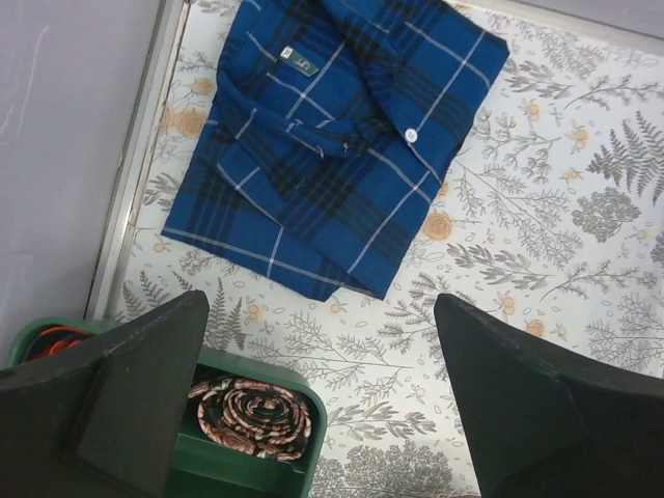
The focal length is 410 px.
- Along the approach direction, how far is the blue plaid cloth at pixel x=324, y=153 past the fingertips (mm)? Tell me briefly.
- Still 204 millimeters.
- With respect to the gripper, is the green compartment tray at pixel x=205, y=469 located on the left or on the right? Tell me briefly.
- Hmm, left.
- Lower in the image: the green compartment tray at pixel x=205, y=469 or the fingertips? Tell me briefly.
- The green compartment tray at pixel x=205, y=469 is lower in the image.
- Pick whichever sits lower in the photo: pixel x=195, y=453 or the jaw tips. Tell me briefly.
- In the photo, pixel x=195, y=453 appears lower than the jaw tips.
